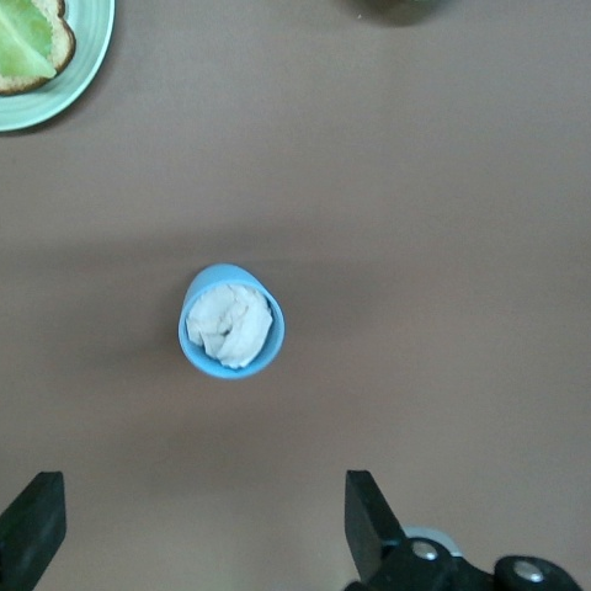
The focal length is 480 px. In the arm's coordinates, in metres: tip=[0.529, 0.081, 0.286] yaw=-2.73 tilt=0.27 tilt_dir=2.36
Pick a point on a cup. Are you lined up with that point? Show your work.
Cup: at (223, 273)
Going straight down, the gripper lands at: (194, 294)
Offset right in the picture ≈ 0.023 m
Offset up in the picture ≈ 0.008 m
Picture right, in the arm's axes = (cos(yaw), sin(yaw)) = (cos(-2.73), sin(-2.73)) = (-0.916, -0.400)
Picture up, in the arm's axes = (-sin(yaw), cos(yaw)) = (0.400, -0.916)
Move = offset right × picture right + offset up × picture up = 0.023 × (-0.916, -0.400) + 0.008 × (0.400, -0.916) = (-0.018, -0.017) m
Target = tip + move = (0.529, 0.081) + (-0.018, -0.017) = (0.511, 0.064) m
Length of the move = √((-0.018)² + (-0.017)²) = 0.025 m
Lined up (within 0.02 m)? 0.025 ≥ 0.02, so no
